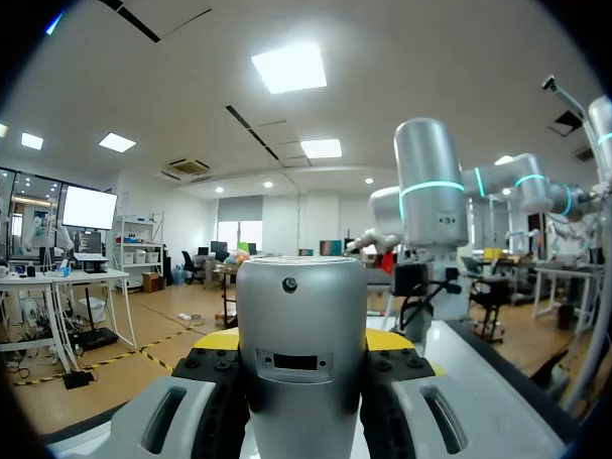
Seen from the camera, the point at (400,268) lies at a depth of 10 inches.
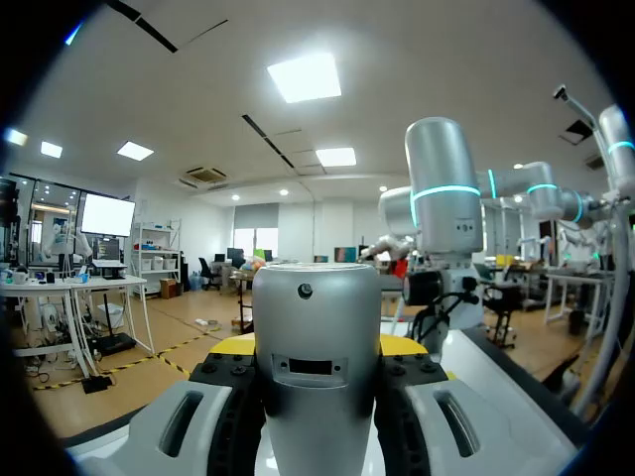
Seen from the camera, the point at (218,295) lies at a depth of 171 inches.
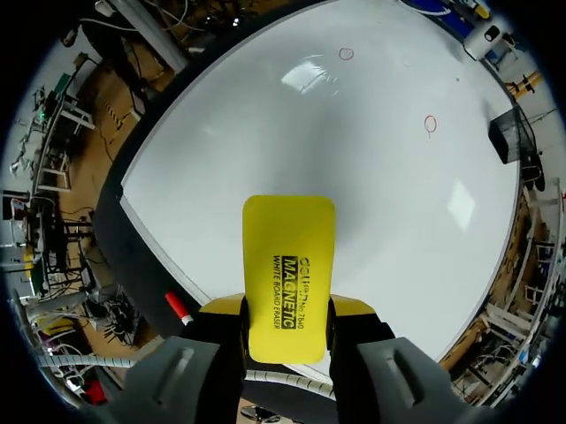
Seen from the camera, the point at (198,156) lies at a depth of 8 inches.
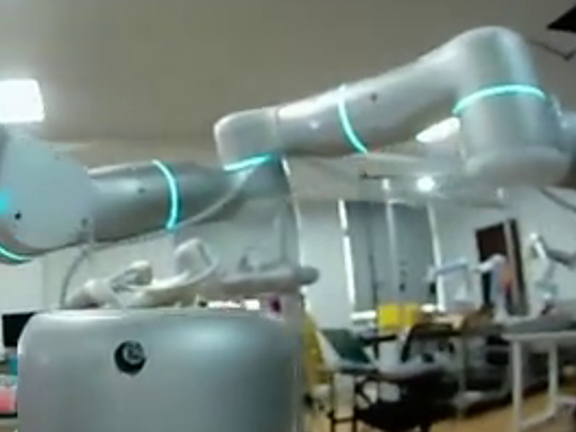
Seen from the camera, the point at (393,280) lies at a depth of 205 inches.
